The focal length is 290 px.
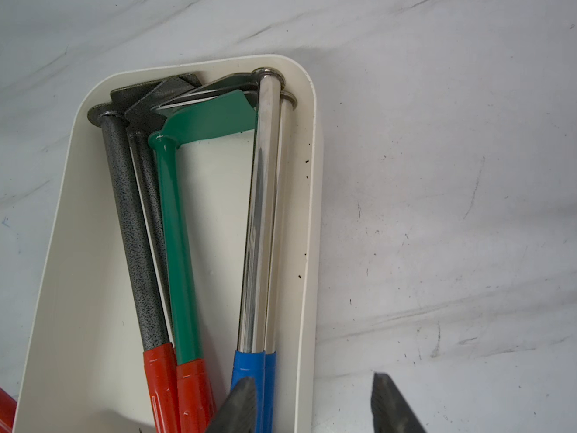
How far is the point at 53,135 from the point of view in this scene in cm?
43.9

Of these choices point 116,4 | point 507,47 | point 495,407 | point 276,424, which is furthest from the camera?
point 116,4

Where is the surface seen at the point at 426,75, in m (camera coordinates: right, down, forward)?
(0.151, -0.143, 0.313)

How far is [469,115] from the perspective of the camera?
291mm

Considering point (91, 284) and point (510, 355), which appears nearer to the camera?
point (510, 355)

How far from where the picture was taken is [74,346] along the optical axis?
315 millimetres

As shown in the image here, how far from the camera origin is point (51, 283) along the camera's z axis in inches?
11.77

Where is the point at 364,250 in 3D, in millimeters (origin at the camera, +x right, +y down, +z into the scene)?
(77, 32, 289)

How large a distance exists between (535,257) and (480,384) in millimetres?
118

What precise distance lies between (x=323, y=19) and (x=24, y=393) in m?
0.471

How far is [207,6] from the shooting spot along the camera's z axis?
16.52 inches

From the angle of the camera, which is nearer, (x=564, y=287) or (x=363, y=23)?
(x=564, y=287)

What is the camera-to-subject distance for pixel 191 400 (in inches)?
10.06

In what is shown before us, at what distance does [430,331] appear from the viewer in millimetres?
258

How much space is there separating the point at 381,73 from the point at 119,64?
14.11 inches

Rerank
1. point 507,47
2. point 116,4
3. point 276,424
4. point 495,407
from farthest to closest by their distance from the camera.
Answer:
point 116,4 > point 507,47 > point 276,424 > point 495,407

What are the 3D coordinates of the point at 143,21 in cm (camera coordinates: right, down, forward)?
(-20.4, -25.8, 44.5)

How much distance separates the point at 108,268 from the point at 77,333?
2.65 inches

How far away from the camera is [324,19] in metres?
0.364

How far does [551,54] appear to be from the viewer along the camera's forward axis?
0.283m

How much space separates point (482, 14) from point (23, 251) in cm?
61.2

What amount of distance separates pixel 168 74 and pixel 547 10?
399 millimetres
